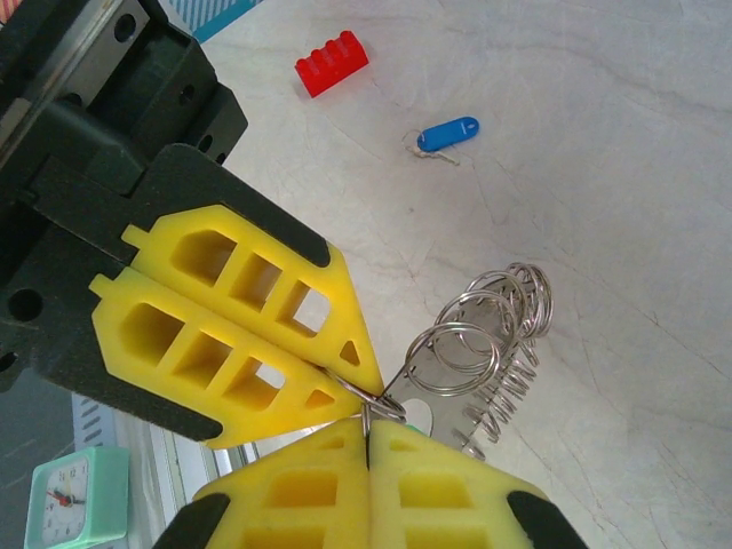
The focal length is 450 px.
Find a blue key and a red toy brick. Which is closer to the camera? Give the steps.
Blue key: at (436, 137), depth ≈ 35.0 cm
Red toy brick: at (341, 57), depth ≈ 41.2 cm
Compare the depths: 35.0 < 41.2
Answer: blue key
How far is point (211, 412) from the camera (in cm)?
9.2
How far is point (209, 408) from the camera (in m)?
0.09
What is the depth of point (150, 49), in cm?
10.4
